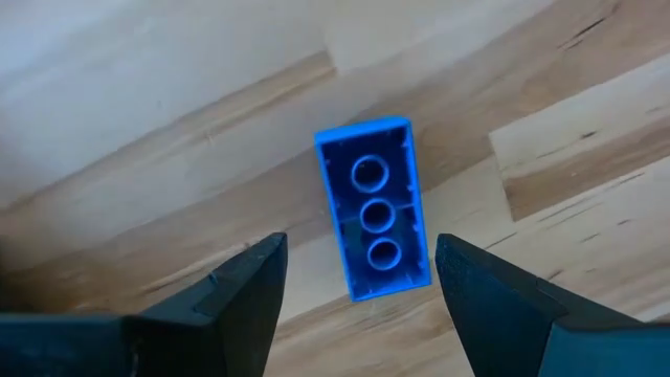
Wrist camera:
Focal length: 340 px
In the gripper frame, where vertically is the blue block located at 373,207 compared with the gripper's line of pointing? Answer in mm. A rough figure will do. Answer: Up by 10 mm
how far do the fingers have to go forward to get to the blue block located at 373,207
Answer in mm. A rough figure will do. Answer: 13 mm
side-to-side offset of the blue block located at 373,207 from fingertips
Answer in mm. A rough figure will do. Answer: Right by 2 mm
